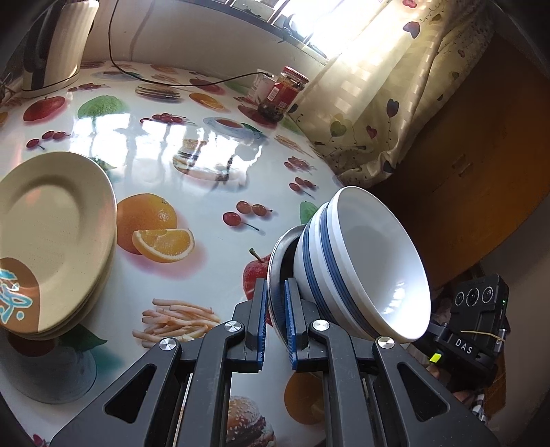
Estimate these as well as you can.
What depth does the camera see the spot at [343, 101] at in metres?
0.516
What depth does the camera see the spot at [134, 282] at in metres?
0.130
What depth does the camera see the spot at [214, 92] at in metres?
0.403
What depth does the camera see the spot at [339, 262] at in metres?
0.091
